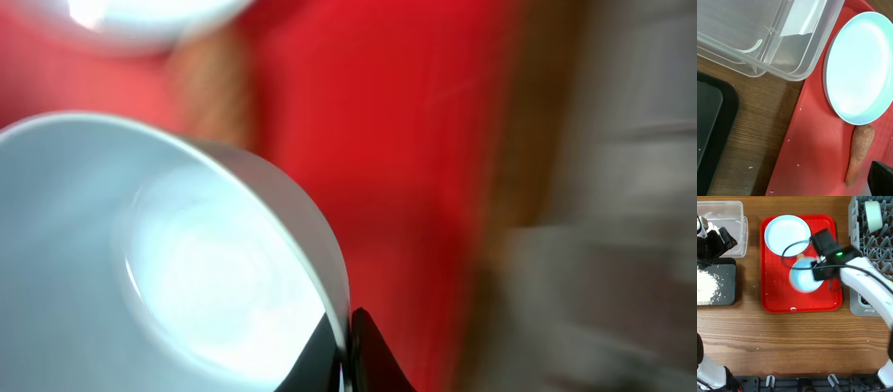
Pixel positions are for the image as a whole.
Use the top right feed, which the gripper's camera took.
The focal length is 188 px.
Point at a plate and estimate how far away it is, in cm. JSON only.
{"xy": [862, 65], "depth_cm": 32.7}
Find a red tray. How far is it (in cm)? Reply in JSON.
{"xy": [818, 150], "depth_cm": 31.9}
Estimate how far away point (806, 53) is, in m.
0.161
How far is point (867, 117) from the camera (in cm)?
34.0
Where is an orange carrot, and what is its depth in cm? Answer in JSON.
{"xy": [859, 153], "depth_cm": 33.6}
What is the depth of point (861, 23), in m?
0.303
